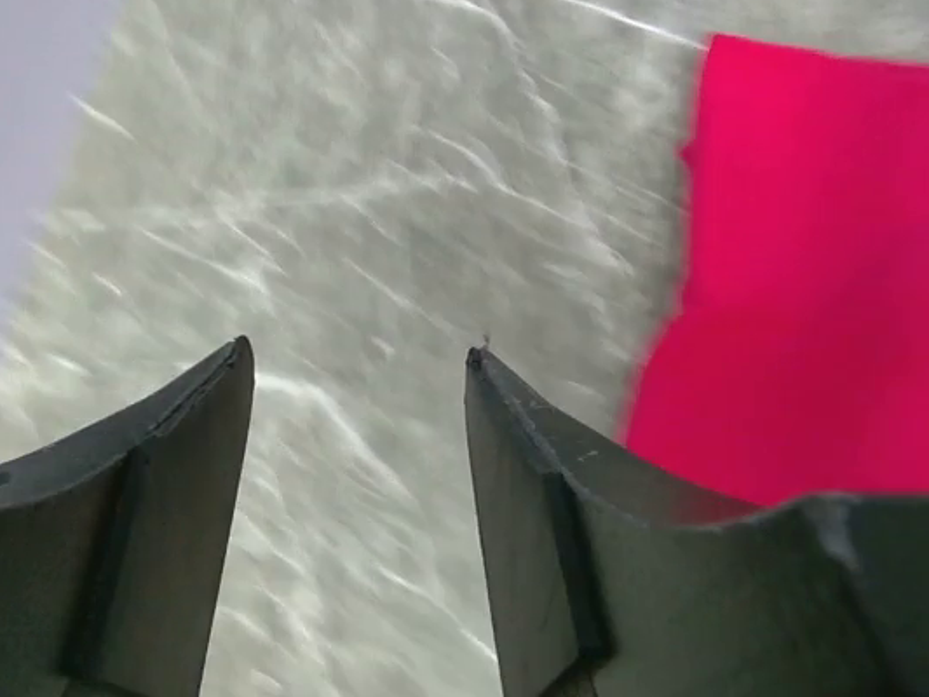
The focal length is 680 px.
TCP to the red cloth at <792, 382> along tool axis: 5.3 centimetres
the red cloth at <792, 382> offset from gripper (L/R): right: 15.7 centimetres
